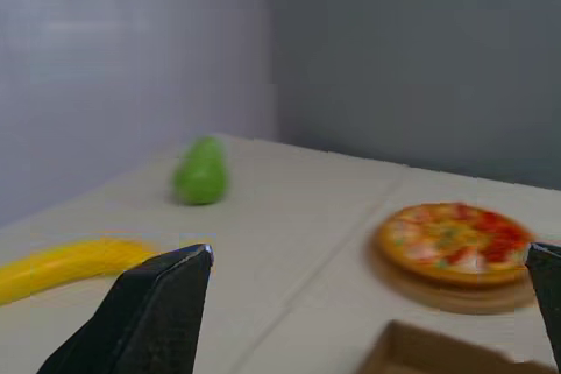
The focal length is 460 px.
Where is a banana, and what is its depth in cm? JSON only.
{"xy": [57, 266], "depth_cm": 43.5}
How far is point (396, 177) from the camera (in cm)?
74.3
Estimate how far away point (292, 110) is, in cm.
92.6
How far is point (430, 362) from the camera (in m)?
0.35
